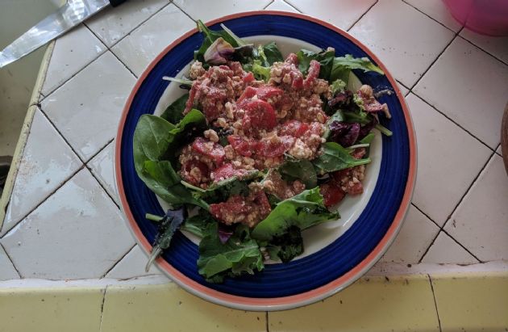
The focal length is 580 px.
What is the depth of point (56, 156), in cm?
65.0
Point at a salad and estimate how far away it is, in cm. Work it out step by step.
Position in the image: (256, 149)
Opposite edges: (147, 263), (353, 57)
Size in pixels = sqrt((353 - 147)**2 + (263 - 57)**2) = 291 px
Real size ~ 26.5 cm
Depth = focal length * real size / size in pixels = 580 * 26.5 / 291 = 52.8 cm
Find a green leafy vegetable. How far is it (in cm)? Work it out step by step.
Position in the image: (157, 156)
Opposite edges: (158, 116), (169, 203)
Size in pixels = sqrt((169 - 158)**2 + (203 - 116)**2) = 88 px
Real size ~ 7.9 cm
Depth = focal length * real size / size in pixels = 580 * 7.9 / 88 = 52.1 cm
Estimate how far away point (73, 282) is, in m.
0.584
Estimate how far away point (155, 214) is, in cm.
52.0
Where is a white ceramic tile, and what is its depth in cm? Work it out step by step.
Position in the image: (443, 160)
Opposite edges: (435, 110), (444, 221)
Size in pixels = sqrt((444 - 435)**2 + (221 - 110)**2) = 111 px
Real size ~ 12.1 cm
Depth = focal length * real size / size in pixels = 580 * 12.1 / 111 = 63.2 cm
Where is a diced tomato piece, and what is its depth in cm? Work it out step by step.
Position in the image: (230, 208)
Opposite edges: (210, 212), (250, 205)
Size in pixels = sqrt((250 - 210)**2 + (212 - 205)**2) = 41 px
Real size ~ 3.6 cm
Depth = focal length * real size / size in pixels = 580 * 3.6 / 41 = 50.9 cm
